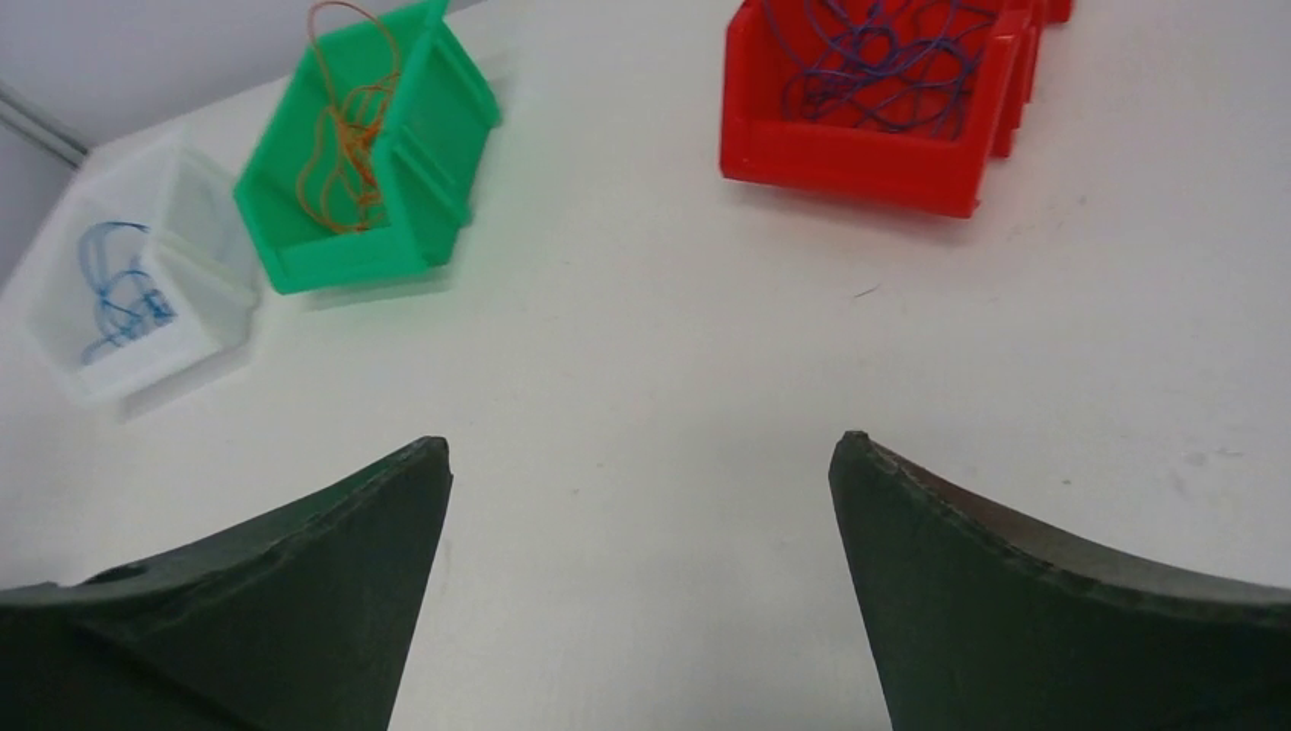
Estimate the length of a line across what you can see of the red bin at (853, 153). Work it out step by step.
Physical size ≈ 12.7 cm
Edge pixels: (722, 109), (1023, 109)
Size in the image = 1023 - 722 = 301 px
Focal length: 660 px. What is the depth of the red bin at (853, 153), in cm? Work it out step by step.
Distance from the camera = focal length * physical size / size in the image = 660 * 12.7 / 301 = 27.8 cm
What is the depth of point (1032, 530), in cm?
9.1
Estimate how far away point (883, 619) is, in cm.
11.9
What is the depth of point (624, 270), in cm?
35.5
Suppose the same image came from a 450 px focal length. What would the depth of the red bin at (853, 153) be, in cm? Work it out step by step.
Distance from the camera = focal length * physical size / size in the image = 450 * 12.7 / 301 = 19.0 cm
